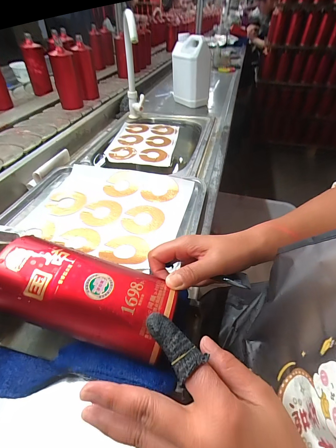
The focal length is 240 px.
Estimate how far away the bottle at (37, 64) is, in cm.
103.9
